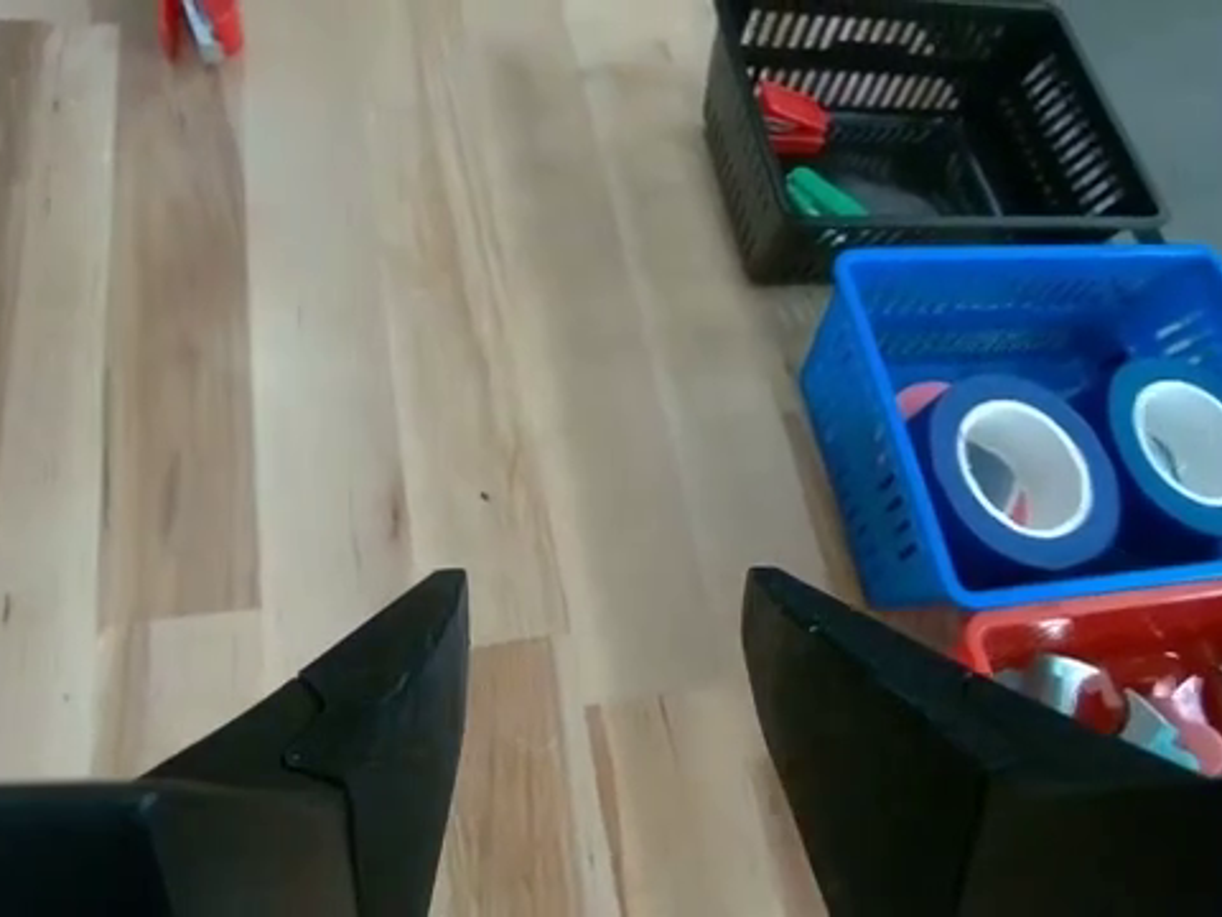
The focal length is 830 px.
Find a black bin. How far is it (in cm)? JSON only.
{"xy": [978, 151], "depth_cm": 36.0}
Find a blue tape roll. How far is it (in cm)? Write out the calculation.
Position in the image: (1009, 447)
Opposite edges: (986, 375), (1054, 575)
Size in pixels = √((1054 − 986)² + (575 − 375)²) = 211 px
Real size ≈ 6.2 cm
Depth = focal length × real size ÷ size in pixels = 830 × 6.2 ÷ 211 = 24.4 cm
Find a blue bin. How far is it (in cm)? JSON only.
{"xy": [1042, 314], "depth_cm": 29.7}
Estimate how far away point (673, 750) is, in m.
0.239
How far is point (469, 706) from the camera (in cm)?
23.3
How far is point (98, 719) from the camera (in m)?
0.214
